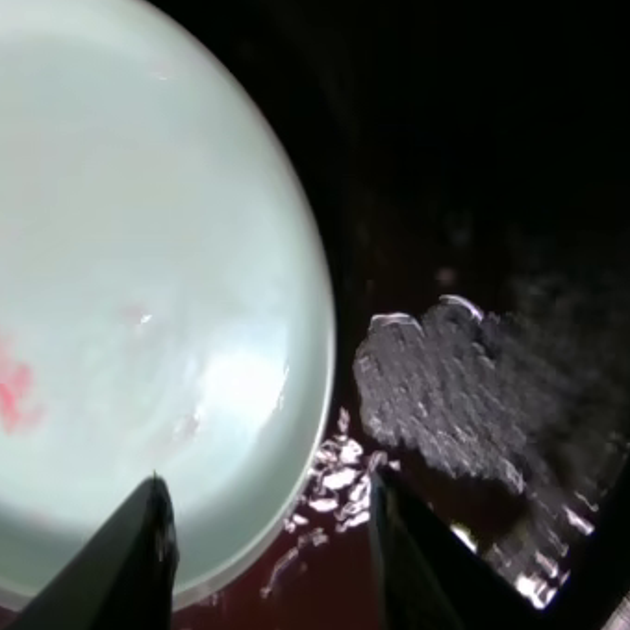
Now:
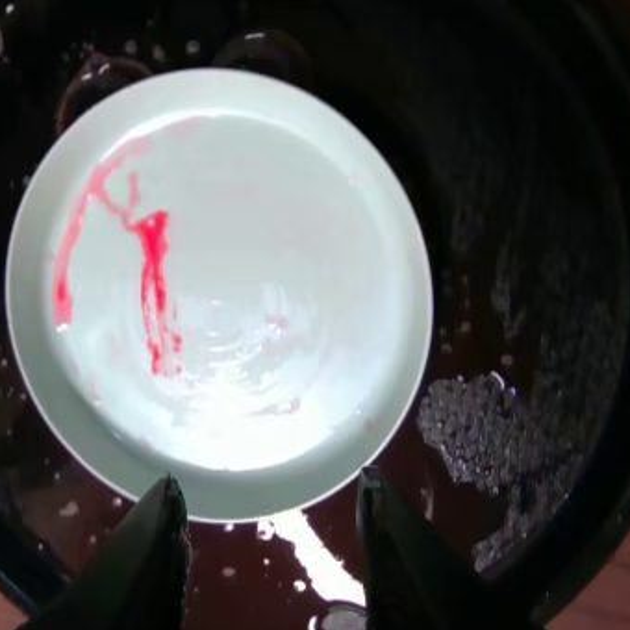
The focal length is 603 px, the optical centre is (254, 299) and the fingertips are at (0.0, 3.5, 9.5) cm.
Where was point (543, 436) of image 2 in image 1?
[553, 369]
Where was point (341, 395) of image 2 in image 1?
[251, 387]
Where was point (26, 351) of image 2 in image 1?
out of view
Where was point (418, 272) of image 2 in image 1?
[289, 178]
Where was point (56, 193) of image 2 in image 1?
out of view
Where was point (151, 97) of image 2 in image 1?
out of view
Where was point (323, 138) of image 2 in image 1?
[97, 21]
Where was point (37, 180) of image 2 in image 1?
out of view
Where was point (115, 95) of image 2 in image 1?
out of view
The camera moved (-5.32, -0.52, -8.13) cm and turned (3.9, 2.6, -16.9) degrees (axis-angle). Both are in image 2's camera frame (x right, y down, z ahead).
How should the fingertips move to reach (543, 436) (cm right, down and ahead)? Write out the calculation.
Same point in image 1: (553, 369)
Lens distortion: small
Without the rotation = (553, 369) rotated by (-3.9, -2.6, 16.9) degrees = (485, 488)
Parallax in x = 485 - 543 = -58 px
Pixels from centre = 485 - 254 = 231 px
Depth = (focal length · move right - pixels from centre · move ahead) / parallax = (603 · (-5.32) - 231 · (-8.13)) / (-58) = (-3207.96 - (-1878.03)) / (-58) = -1329.93 / (-58) = 22.9 cm
Right of the camera = (x - centre x) · depth / focal length = (543 - 254) · 22.9 / 603 = 11.0 cm
Down from the camera = (y - centre y) · depth / focal length = (436 - 299) · 22.9 / 603 = 5.2 cm
From the fingertips = (right, down, depth) - fingertips = (11.0, 5.2, 22.9) - (0.0, 3.5, 9.5) = (11.0, 1.7, 13.4) cm
Is that point where the fingertips would close? no
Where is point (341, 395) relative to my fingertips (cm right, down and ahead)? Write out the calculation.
Same point in image 1: (251, 387)
Lens distortion: small
Without the rotation = (251, 387) rotated by (-3.9, -2.6, 16.9) degrees = (192, 420)
Parallax in x = 192 - 341 = -149 px
Pixels from centre = 192 - 254 = -62 px
Depth = (focal length · move right - pixels from centre · move ahead) / parallax = (603 · (-5.32) - (-62) · (-8.13)) / (-149) = (-3207.96 - 504.06) / (-149) = -3712.02 / (-149) = 24.9 cm
Right of the camera = (x - centre x) · depth / focal length = (341 - 254) · 24.9 / 603 = 3.6 cm
Down from the camera = (y - centre y) · depth / focal length = (395 - 299) · 24.9 / 603 = 4.0 cm
From the fingertips = (right, down, depth) - fingertips = (3.6, 4.0, 24.9) - (0.0, 3.5, 9.5) = (3.6, 0.5, 15.4) cm
Is that point where the fingertips would close? no
